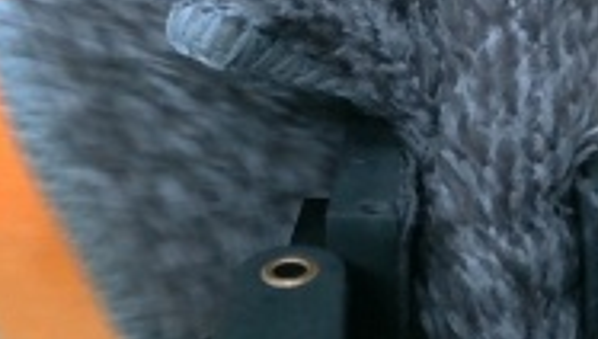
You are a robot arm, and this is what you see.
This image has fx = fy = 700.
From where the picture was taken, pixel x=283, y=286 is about 7.1 cm away.
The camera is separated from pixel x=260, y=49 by 8.7 cm.
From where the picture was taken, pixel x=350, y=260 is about 7.6 cm away.
